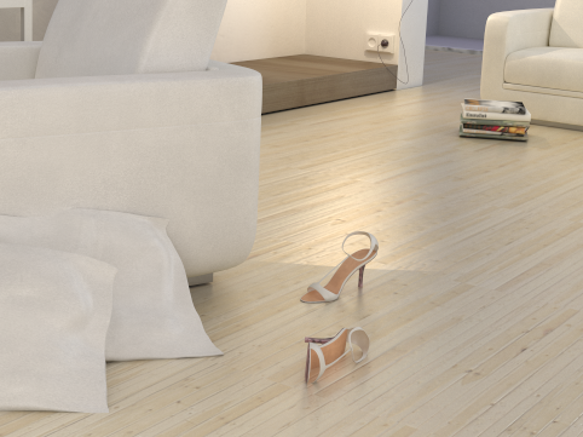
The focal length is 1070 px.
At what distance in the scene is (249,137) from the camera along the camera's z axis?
2730 millimetres

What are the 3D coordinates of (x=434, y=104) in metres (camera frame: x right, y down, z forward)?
(0.83, -0.66, 6.24)

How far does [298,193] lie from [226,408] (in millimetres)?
1862

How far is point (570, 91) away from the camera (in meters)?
5.54

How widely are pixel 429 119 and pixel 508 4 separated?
4803 millimetres

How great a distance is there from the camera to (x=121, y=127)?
2.49m

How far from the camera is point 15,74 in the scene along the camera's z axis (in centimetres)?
312

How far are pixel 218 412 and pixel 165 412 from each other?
0.10 m

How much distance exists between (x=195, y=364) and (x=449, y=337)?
25.0 inches

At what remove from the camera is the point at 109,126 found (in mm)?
2471

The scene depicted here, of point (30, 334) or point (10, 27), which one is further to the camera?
point (10, 27)

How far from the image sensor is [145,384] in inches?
88.7

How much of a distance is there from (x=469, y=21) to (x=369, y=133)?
551cm

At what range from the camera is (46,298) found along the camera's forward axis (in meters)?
2.21

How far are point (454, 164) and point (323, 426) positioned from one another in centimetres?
266

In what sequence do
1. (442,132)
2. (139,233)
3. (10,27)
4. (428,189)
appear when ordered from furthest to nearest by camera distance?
(442,132) → (10,27) → (428,189) → (139,233)

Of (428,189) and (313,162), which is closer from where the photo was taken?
(428,189)

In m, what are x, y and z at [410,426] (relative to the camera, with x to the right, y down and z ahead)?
(0.23, 0.40, 2.13)

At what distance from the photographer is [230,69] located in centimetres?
276

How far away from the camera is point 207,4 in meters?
2.71

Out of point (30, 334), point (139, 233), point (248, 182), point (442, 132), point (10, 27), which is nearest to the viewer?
point (30, 334)

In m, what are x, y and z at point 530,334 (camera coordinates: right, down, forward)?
(0.58, 0.28, 2.65)

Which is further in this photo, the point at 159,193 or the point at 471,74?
the point at 471,74
